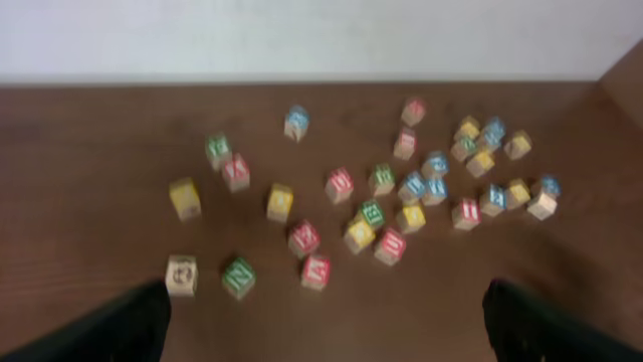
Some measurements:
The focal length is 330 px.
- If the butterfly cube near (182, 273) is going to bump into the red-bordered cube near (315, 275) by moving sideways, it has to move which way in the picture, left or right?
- right
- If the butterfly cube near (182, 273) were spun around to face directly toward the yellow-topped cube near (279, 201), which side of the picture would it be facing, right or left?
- right
